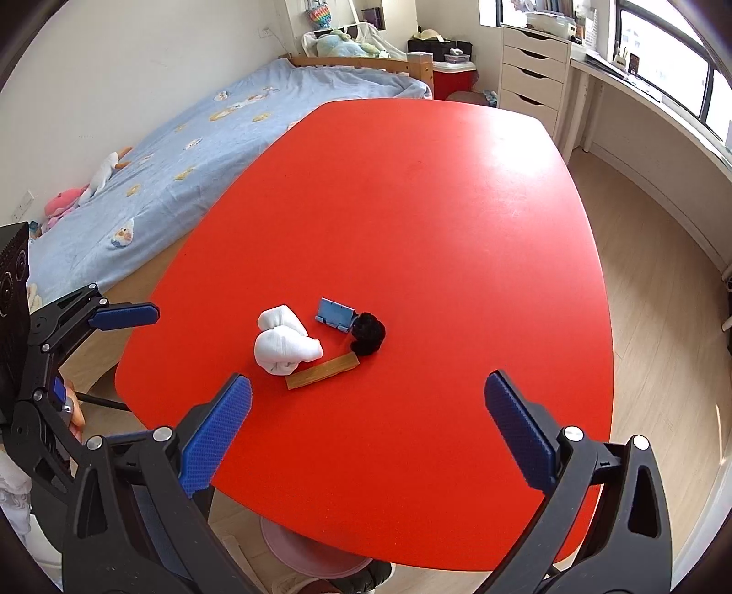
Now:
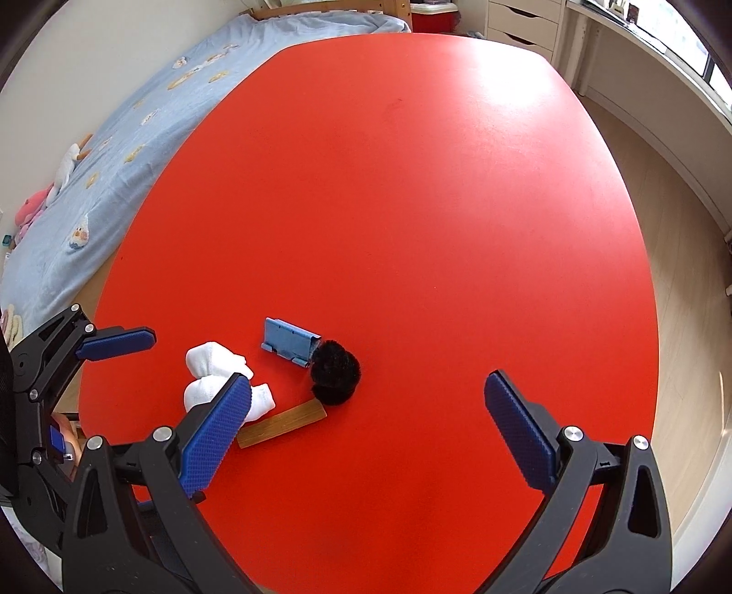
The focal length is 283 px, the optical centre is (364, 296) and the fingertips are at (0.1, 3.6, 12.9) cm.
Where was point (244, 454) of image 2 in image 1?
[290, 395]
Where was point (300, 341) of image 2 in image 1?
[344, 313]
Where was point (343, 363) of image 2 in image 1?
[375, 325]
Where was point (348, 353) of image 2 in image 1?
[378, 321]
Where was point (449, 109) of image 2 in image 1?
[460, 169]
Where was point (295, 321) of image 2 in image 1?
[341, 301]
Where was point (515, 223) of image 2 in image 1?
[501, 256]
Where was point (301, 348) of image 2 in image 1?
[344, 319]
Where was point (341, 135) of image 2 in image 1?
[373, 183]
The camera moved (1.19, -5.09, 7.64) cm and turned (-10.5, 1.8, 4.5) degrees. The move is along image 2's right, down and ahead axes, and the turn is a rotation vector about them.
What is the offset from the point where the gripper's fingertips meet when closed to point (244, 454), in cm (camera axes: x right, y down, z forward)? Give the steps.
Same point in image 1: (290, 395)
Lens distortion: too large to triangulate
Depth ≈ 14.0 cm
Right of the camera ≈ -7.3 cm
Down from the camera ≈ 9.6 cm
Offset = (right, down, depth) − fingertips = (-7.3, 9.6, 14.0) − (0.1, 3.6, 12.9) = (-7.4, 6.0, 1.1) cm
Would closing now pinch that exact spot? no
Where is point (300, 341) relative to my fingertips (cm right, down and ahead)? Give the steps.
Same point in image 1: (344, 313)
Lens distortion: small
Without the rotation = (344, 313) rotated by (10.5, -1.8, -4.5) degrees = (334, 263)
Shift in y = 263 − 341 = -78 px
Pixels from centre = 263 − 296 = -33 px
Depth = (focal length × move down − pixels from centre × move ahead) ÷ shift = (283 × (-5.09) − (-33) × 7.64) ÷ (-78) = (-1440.47 − (-252.12)) ÷ (-78) = -1188.35 ÷ (-78) = 15.2 cm
Right of the camera ≈ -3.6 cm
Down from the camera ≈ 2.5 cm
Offset = (right, down, depth) − fingertips = (-3.6, 2.5, 15.2) − (0.1, 3.6, 12.9) = (-3.7, -1.1, 2.3) cm
Would closing now pinch that exact spot? no
